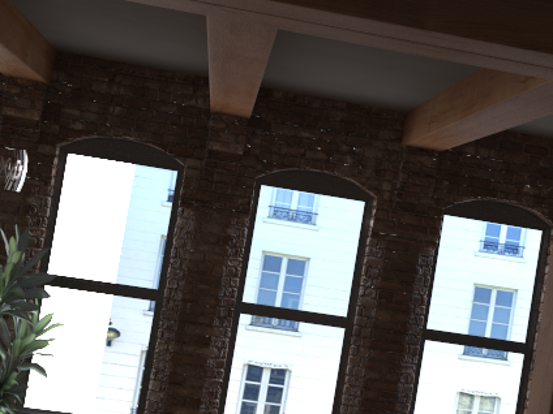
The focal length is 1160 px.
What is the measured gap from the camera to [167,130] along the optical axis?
8.80 meters

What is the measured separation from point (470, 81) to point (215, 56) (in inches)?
63.1

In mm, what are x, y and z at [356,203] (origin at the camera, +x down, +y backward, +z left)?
(-26, -9111, -634)

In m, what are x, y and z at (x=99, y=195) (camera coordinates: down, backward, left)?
(-0.08, -9.01, 1.32)

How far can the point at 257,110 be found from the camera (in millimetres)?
8843

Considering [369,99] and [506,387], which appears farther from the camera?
[506,387]

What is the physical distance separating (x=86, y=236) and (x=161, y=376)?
3.96 ft

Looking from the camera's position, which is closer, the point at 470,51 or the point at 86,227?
the point at 470,51

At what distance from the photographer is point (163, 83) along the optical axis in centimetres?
881

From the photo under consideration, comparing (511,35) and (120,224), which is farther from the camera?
(120,224)

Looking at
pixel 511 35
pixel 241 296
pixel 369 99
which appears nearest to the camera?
pixel 511 35

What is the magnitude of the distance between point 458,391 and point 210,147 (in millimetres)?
2743

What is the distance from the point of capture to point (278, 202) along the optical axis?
29.8 feet

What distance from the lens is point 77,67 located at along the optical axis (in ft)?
28.8

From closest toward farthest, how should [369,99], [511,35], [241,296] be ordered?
[511,35], [369,99], [241,296]

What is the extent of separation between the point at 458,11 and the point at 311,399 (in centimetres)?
551

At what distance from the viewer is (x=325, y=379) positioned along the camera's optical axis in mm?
9048

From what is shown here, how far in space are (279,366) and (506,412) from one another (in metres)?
1.85

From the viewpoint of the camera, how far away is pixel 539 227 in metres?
9.14

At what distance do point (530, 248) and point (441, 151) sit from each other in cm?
111

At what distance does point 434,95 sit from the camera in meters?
7.70

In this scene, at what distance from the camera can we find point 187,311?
8.84 m

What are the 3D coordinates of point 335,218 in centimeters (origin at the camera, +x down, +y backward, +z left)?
(9, -910, -47)
